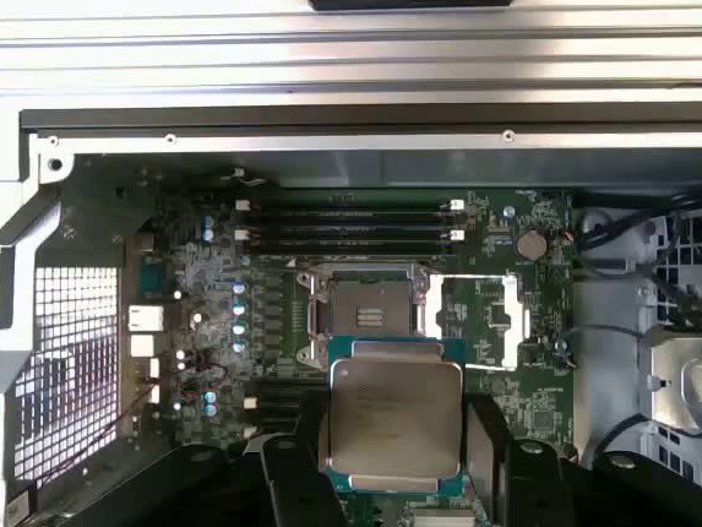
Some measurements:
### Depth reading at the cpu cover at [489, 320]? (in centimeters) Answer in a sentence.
It's roughly 33.9 centimetres from the lens.

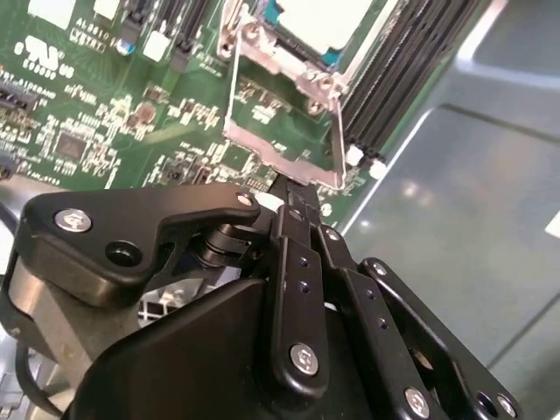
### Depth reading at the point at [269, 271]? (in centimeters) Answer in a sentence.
It's roughly 9.3 centimetres from the lens.

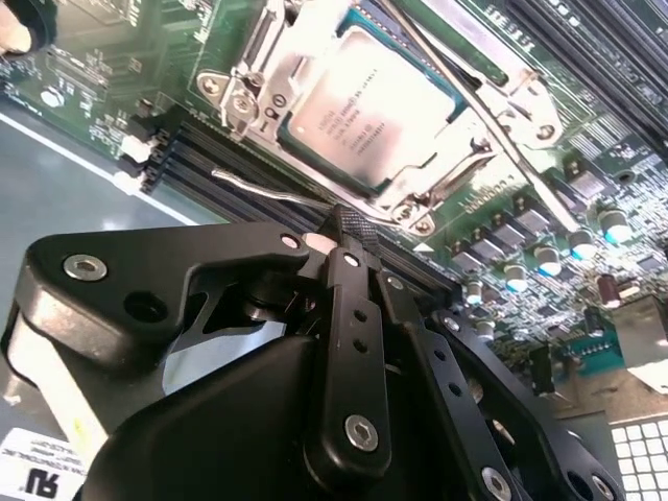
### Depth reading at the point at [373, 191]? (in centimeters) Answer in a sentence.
It's roughly 15.1 centimetres from the lens.

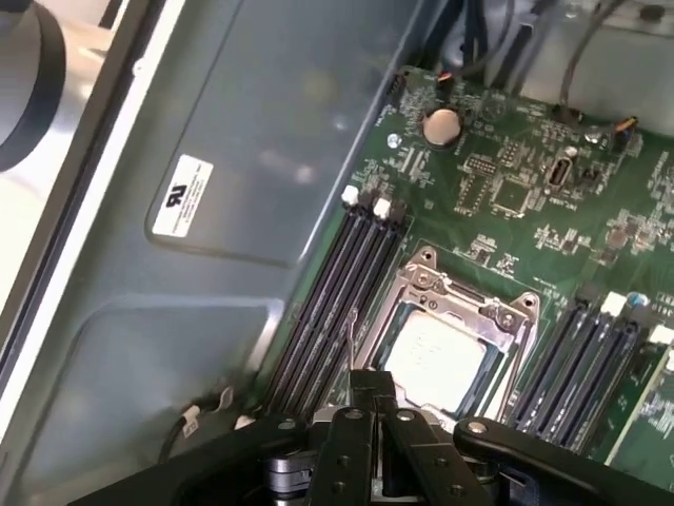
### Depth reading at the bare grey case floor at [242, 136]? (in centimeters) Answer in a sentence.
It's roughly 16.3 centimetres from the lens.

